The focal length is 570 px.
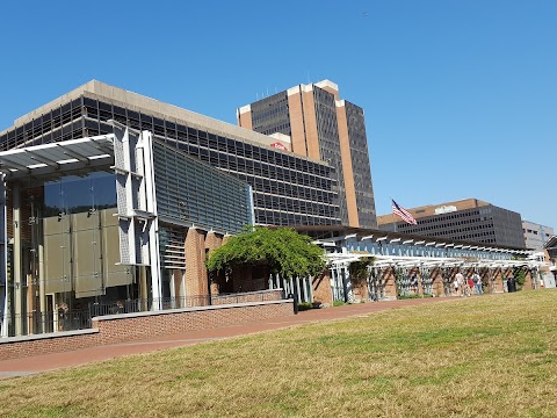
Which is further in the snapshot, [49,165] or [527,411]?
[49,165]

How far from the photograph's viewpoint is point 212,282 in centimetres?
2912

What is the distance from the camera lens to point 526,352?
24.4 feet

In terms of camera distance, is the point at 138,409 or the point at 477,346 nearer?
the point at 138,409

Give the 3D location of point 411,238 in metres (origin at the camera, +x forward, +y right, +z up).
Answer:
(55.55, 13.04, -2.90)

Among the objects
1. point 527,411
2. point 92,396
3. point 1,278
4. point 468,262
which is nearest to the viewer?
point 527,411

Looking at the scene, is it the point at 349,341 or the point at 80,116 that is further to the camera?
the point at 80,116

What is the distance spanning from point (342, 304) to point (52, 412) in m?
34.2

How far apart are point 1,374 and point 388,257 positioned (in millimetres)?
39274

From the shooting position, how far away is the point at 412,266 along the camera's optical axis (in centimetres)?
5274

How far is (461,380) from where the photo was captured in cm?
595

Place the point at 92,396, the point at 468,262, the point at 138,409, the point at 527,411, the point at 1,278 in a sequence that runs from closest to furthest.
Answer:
the point at 527,411 < the point at 138,409 < the point at 92,396 < the point at 1,278 < the point at 468,262

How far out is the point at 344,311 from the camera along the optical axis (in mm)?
26872

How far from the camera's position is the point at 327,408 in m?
5.39

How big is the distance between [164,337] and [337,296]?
25.6 m

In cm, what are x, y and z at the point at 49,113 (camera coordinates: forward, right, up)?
(6968, -2810, 1174)

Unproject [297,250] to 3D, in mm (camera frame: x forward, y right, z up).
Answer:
(29010, 982, -2109)

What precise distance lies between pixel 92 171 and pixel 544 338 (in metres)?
20.3

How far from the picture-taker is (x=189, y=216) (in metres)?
27.7

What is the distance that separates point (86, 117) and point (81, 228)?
45596mm

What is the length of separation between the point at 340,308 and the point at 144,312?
1536 cm

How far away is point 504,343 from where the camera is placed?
848 centimetres

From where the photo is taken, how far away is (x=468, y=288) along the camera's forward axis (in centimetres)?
5408
